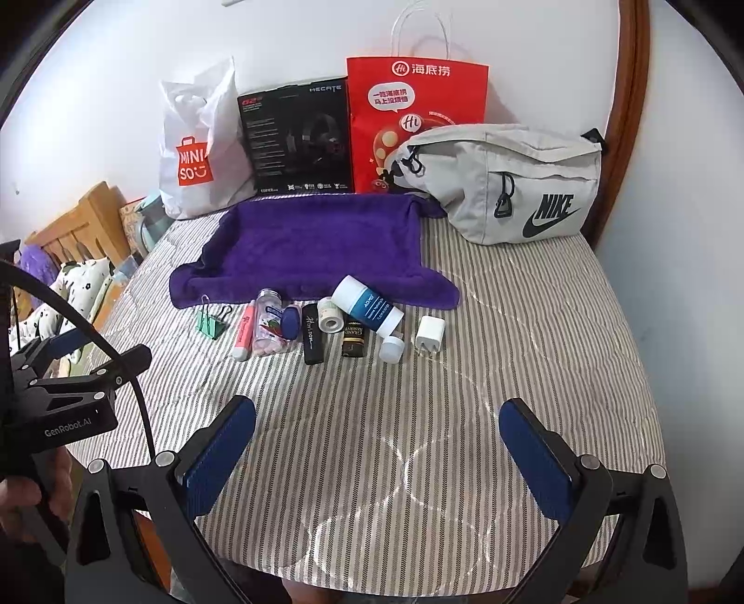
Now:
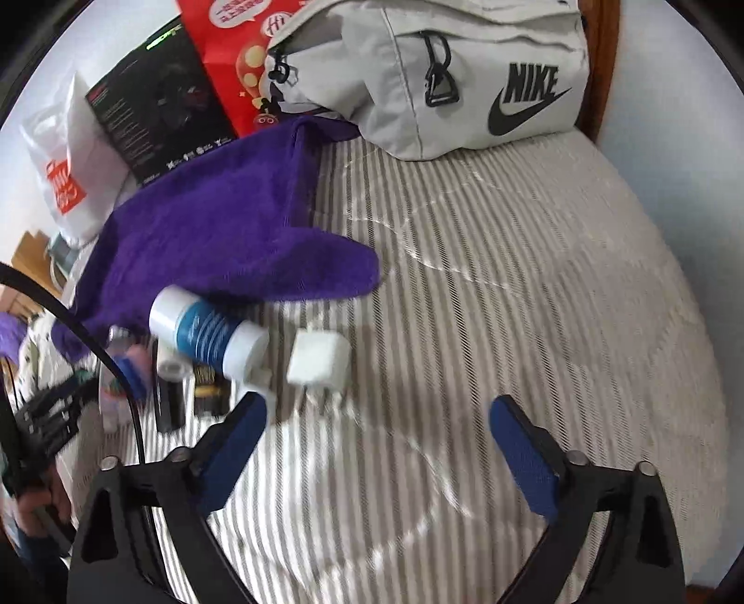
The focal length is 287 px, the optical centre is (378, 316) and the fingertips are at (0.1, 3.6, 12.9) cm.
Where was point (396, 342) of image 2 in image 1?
[465, 334]
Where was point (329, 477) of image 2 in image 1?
[428, 391]
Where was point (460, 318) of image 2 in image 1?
[495, 329]
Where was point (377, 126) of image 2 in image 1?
[462, 219]
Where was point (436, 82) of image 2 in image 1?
[502, 204]
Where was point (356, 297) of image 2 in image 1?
[446, 309]
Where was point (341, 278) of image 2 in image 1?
[441, 298]
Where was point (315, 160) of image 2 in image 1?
[419, 227]
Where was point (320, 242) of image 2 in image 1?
[437, 278]
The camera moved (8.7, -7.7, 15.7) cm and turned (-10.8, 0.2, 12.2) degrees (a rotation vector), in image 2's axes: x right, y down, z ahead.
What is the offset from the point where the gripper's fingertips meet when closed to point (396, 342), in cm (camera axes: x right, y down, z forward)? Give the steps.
Same point in image 1: (465, 334)
Lens distortion: small
Without the rotation = (465, 334) rotated by (10.8, -0.2, -12.2) degrees = (461, 261)
Disparity in y = 261 - 342 = -81 px
Pixels from centre = 261 - 316 = -55 px
Depth = (focal length * move down - pixels from centre * move ahead) / disparity = (287 * (-7.7) - (-55) * 15.7) / (-81) = (-2209.9 - (-863.5)) / (-81) = -1346.4 / (-81) = 16.6 cm
Right of the camera = (x - centre x) * depth / focal length = (396 - 378) * 16.6 / 287 = 1.0 cm
Down from the camera = (y - centre y) * depth / focal length = (342 - 316) * 16.6 / 287 = 1.5 cm
From the fingertips = (right, down, depth) - fingertips = (1.0, 1.5, 16.6) - (0.1, 3.6, 12.9) = (0.9, -2.1, 3.7) cm
Between the fingers? no
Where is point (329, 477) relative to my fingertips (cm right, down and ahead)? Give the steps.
Same point in image 1: (428, 391)
Lens distortion: too large to triangulate
Depth ≈ 13.7 cm
Right of the camera ≈ -2.7 cm
Down from the camera ≈ 8.8 cm
From the fingertips = (right, down, depth) - fingertips = (-2.7, 8.8, 13.7) - (0.1, 3.6, 12.9) = (-2.8, 5.2, 0.8) cm
Between the fingers? no
